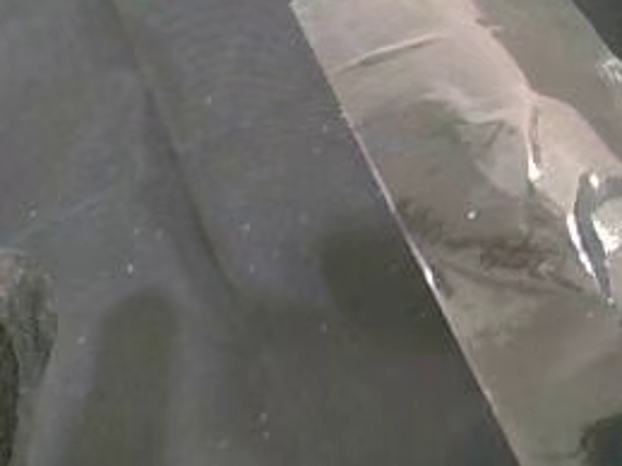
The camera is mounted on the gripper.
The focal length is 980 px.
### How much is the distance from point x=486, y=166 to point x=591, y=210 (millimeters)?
It's about 20 mm.

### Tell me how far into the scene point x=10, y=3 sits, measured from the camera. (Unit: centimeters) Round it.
It's roughly 20 cm from the lens.

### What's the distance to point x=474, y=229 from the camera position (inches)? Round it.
Maybe 6 in.

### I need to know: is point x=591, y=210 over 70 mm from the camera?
yes

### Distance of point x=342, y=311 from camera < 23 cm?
yes

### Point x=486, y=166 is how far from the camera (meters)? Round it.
Looks like 0.16 m.

